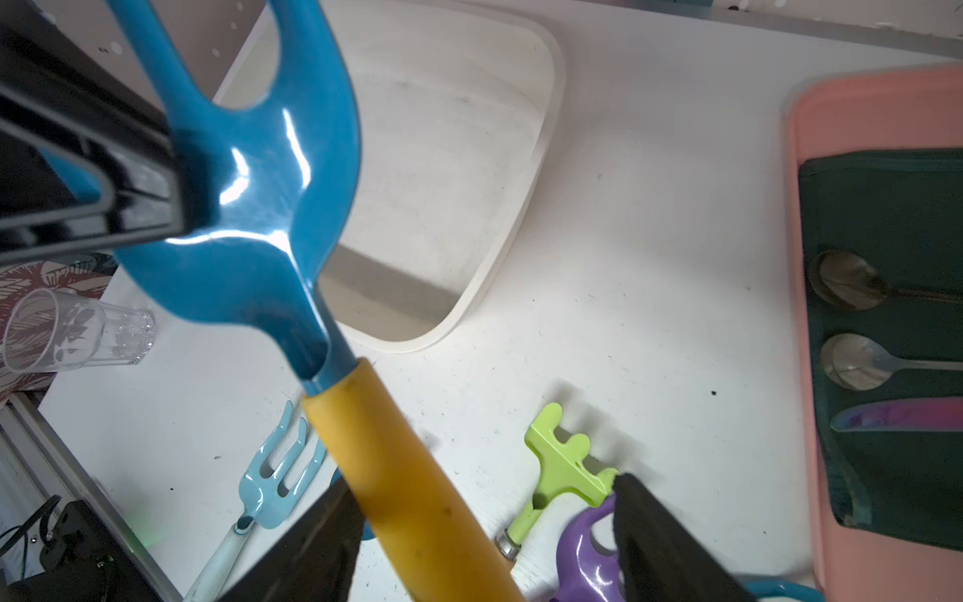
(1) As seen in the frame, should the pink tray near column 827, row 116 be carried up or down to reach the yellow handle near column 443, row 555?
Solution: down
(2) Which way do we move the dark green cloth near column 880, row 203 to line it up with the gripper, right or left in the photo?
Solution: left
(3) Is the dark green cloth near column 880, row 203 to the right of the yellow handle or to the left of it, in the image?
Solution: right
(4) Which way in the image, up or down, should the robot move the yellow handle to put it at the dark green cloth near column 880, row 203?
Solution: up
(5) is the pink tray near column 827, row 116 left or right of the yellow handle in this picture?
Solution: right
(6) Taking the yellow handle as the reference, is the dark green cloth near column 880, row 203 closer or farther from the camera's point of view?
Solution: farther
(7) To be at the pink tray near column 827, row 116, must the yellow handle go farther from the camera or closer to it?
Solution: farther
